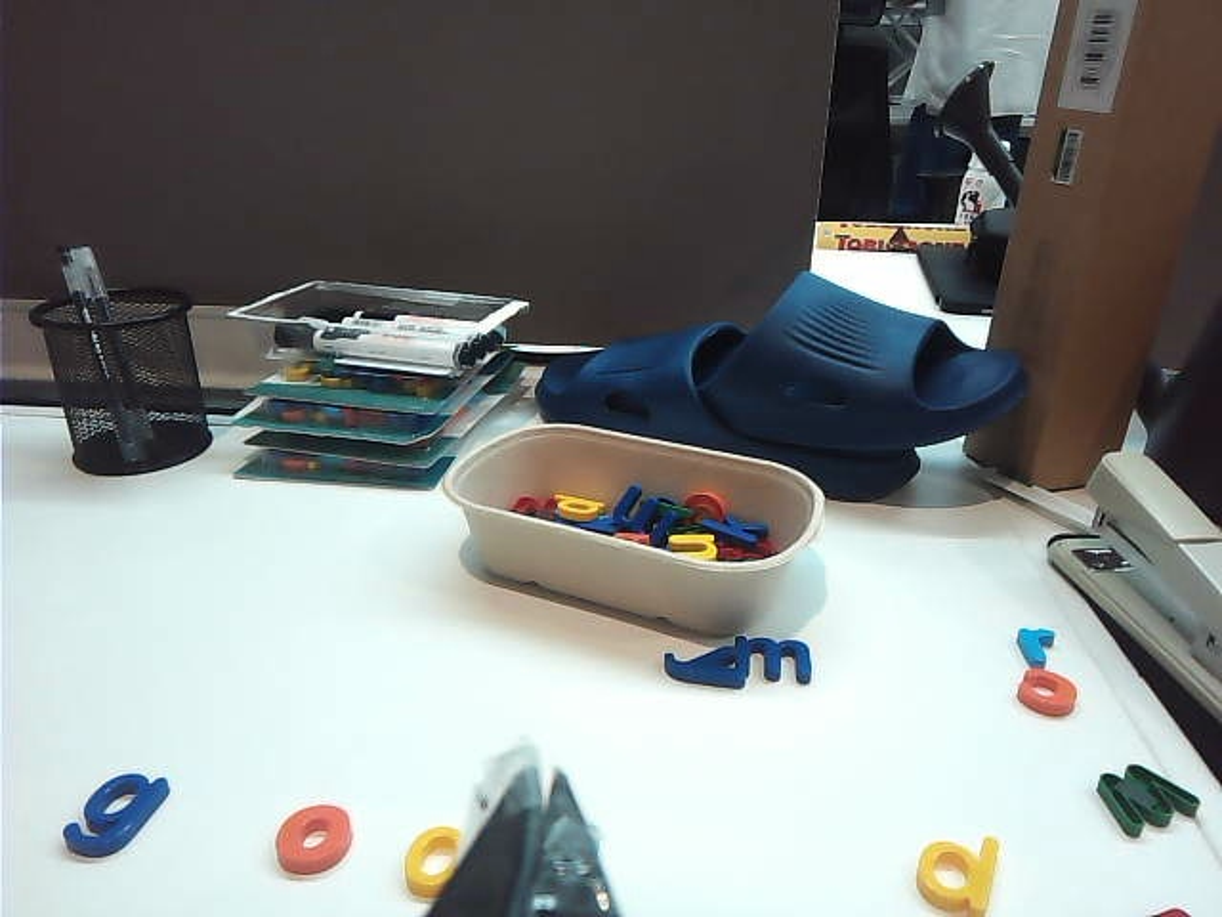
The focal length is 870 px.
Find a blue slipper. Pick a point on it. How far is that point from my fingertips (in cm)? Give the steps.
Where the fingertips would meet: at (540, 794), depth ≈ 9.6 cm
Blue slipper: at (842, 371), depth ≈ 50.4 cm
Ahead = object depth − fingertip depth = 50.4 − 9.6 = 40.8 cm
Right of the fingertips ≈ 13.7 cm
Down from the fingertips ≈ -8.6 cm
Distance = √(ahead² + right² + down²) = √(40.8² + 13.7² + (-8.6)²) = 43.9 cm
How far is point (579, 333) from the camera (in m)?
0.73
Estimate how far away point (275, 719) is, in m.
0.35
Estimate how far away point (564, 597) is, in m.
0.43
